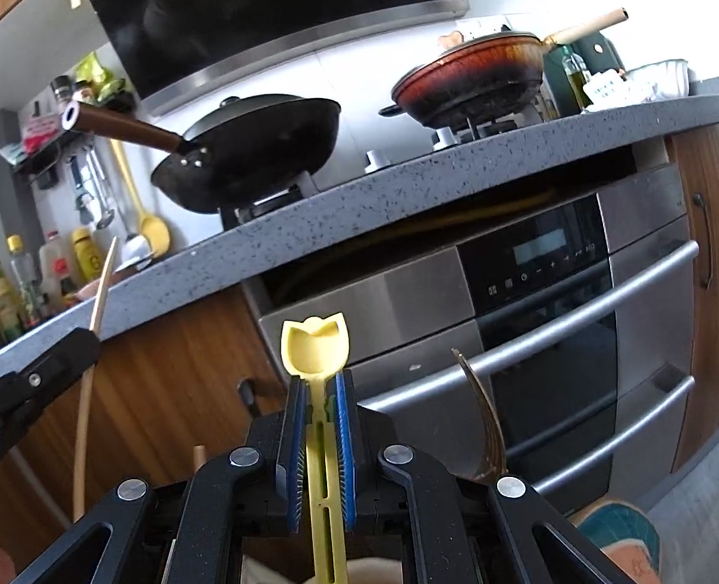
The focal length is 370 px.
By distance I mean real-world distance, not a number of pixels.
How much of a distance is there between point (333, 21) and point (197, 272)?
2.542 feet

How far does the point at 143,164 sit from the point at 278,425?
37.12 inches

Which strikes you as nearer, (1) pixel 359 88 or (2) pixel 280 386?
(2) pixel 280 386

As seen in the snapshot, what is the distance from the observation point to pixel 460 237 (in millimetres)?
351

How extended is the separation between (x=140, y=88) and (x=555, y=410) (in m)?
1.040

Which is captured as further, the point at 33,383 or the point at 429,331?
the point at 429,331

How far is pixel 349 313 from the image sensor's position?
1.115ft

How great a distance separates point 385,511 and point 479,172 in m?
0.293

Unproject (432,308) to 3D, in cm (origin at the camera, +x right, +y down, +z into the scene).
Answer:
(7.0, 1.5, 34.7)

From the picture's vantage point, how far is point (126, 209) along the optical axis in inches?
30.91

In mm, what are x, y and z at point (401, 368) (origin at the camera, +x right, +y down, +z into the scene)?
(42, 75, 356)

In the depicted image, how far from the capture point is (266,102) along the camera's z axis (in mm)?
479

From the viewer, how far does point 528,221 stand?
1.126ft

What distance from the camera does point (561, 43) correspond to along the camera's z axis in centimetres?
47.7

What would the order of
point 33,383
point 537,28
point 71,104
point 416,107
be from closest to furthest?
point 33,383, point 71,104, point 416,107, point 537,28

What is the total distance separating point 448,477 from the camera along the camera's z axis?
72mm

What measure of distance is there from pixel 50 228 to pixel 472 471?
3.851 ft

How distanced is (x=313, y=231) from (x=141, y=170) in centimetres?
76.2

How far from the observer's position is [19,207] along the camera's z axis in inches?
26.84

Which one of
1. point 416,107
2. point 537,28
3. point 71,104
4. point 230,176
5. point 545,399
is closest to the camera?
point 71,104

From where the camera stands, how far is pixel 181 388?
0.338 m

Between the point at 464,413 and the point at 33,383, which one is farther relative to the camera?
the point at 464,413

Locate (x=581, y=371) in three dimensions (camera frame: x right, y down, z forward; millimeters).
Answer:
(276, 95, 385)
